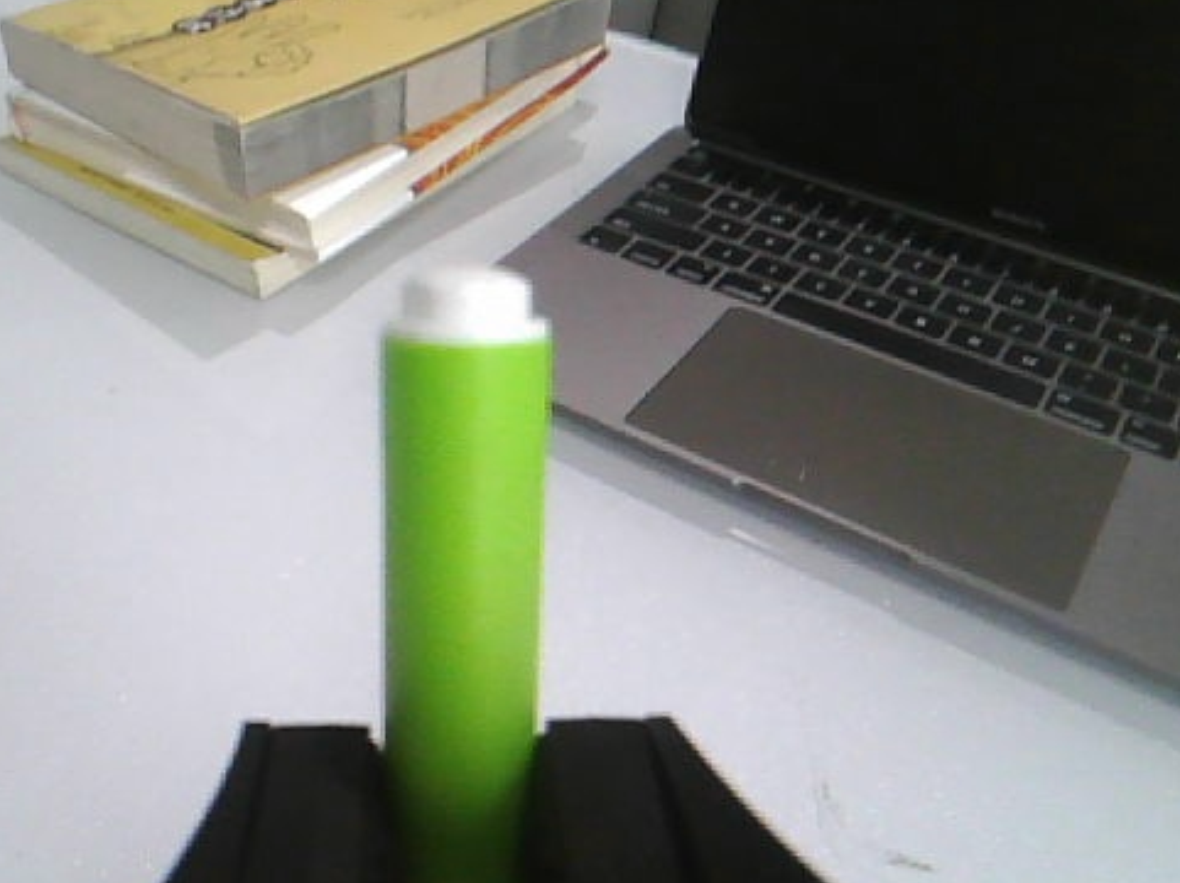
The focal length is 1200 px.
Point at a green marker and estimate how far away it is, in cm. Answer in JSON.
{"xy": [464, 354], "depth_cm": 9.3}
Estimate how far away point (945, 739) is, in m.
0.31
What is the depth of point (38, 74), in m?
0.47
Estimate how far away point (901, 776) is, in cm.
30.2
